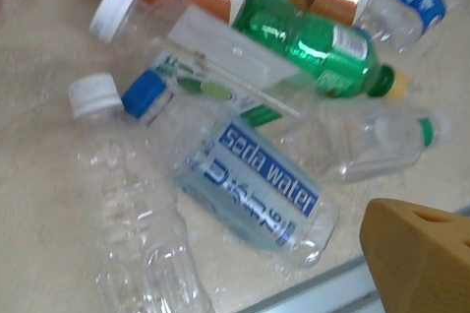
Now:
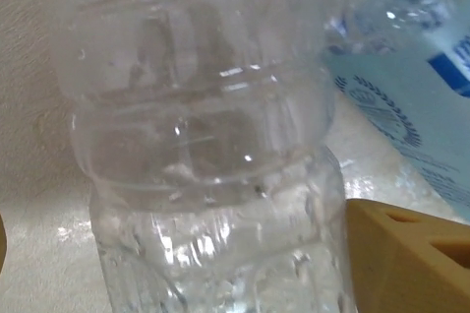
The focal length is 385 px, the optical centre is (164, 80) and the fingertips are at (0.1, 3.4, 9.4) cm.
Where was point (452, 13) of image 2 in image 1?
[206, 157]
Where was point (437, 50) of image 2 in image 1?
[204, 170]
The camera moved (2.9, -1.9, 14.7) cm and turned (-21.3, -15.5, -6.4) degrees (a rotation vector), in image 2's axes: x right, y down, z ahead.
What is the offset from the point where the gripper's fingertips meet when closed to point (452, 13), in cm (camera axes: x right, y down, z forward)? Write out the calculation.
Same point in image 1: (206, 157)
Lens distortion: small
Corrected for the turn = (206, 157) rotated by (21.3, 15.5, 6.4) degrees = (316, 23)
Shift in x = 316 − 452 = -136 px
Pixels from centre = 316 − 164 = 152 px
Depth = (focal length × move right − pixels from centre × move ahead) ÷ shift = (385 × 2.9 − 152 × 14.7) ÷ (-136) = (1116.5 − 2234.4) ÷ (-136) = -1117.9 ÷ (-136) = 8.2 cm
Right of the camera = (x − centre x) × depth ÷ focal length = (452 − 164) × 8.2 ÷ 385 = 6.1 cm
Down from the camera = (y − centre y) × depth ÷ focal length = (13 − 80) × 8.2 ÷ 385 = -1.4 cm
Offset = (right, down, depth) − fingertips = (6.1, -1.4, 8.2) − (0.1, 3.4, 9.4) = (6.0, -4.8, -1.2) cm
If I closed now, would that point be between the fingertips? no
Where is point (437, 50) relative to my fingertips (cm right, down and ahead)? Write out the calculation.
Same point in image 1: (204, 170)
Lens distortion: small
Corrected for the turn = (204, 170) rotated by (21.3, 15.5, 6.4) degrees = (311, 36)
Shift in x = 311 − 437 = -126 px
Pixels from centre = 311 − 164 = 147 px
Depth = (focal length × move right − pixels from centre × move ahead) ÷ shift = (385 × 2.9 − 147 × 14.7) ÷ (-126) = (1116.5 − 2160.9) ÷ (-126) = -1044.4 ÷ (-126) = 8.3 cm
Right of the camera = (x − centre x) × depth ÷ focal length = (437 − 164) × 8.3 ÷ 385 = 5.9 cm
Down from the camera = (y − centre y) × depth ÷ focal length = (50 − 80) × 8.3 ÷ 385 = -0.6 cm
Offset = (right, down, depth) − fingertips = (5.9, -0.6, 8.3) − (0.1, 3.4, 9.4) = (5.8, -4.0, -1.1) cm
If I closed now, would that point be between the fingertips? no
